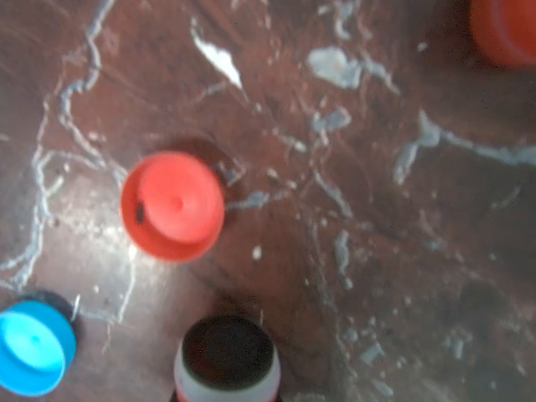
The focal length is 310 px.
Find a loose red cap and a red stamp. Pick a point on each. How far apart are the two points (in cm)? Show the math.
Loose red cap: at (173, 206), depth ~ 8.4 cm
Red stamp: at (226, 383), depth ~ 7.0 cm
Difference in the image plane ~ 4.0 cm
Depth difference = 8.4 - 7.0 = 1.4 cm
Total distance = sqrt(difference in the image plane**2 + depth difference**2) = sqrt(4.0**2 + 1.4**2) = 4.2 cm
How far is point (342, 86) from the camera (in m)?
0.07
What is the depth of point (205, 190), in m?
0.08
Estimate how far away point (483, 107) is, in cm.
7.4
